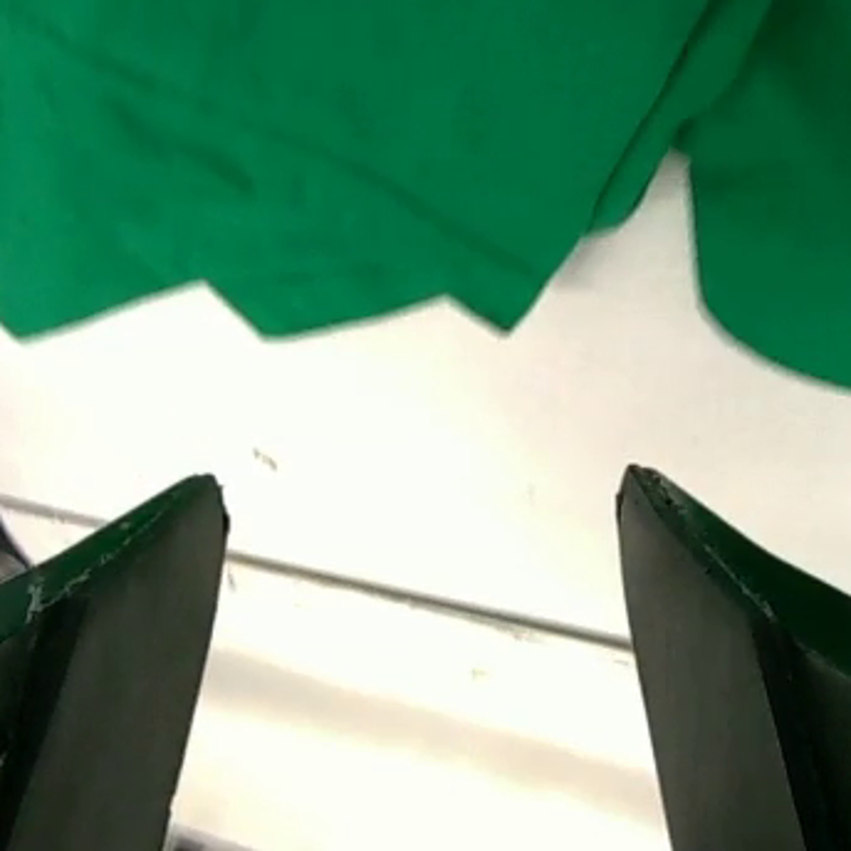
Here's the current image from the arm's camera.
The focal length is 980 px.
Counting only the direction the gripper points, the green cloth located at x=320, y=40 is ahead of the jaw tips by 11.4 cm.
To reach the green cloth located at x=320, y=40, the hand has to go left.
